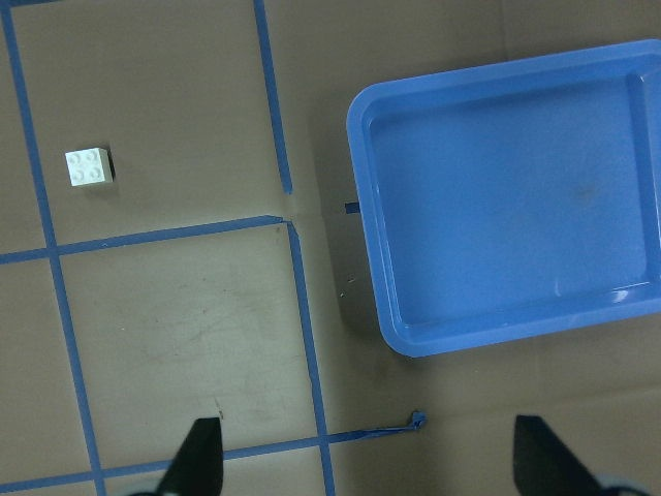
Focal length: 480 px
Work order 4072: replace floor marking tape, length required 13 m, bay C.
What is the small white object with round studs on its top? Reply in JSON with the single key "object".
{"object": "toy building brick"}
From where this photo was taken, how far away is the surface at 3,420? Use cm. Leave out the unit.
49.4
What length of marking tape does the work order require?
13 m
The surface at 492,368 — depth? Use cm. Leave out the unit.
51.2
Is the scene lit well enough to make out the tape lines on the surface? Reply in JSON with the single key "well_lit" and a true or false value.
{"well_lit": true}
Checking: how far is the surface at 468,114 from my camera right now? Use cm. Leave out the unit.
48.3
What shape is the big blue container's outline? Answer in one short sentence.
It is a rectangle with rounded corners.
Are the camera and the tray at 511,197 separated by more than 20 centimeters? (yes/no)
yes
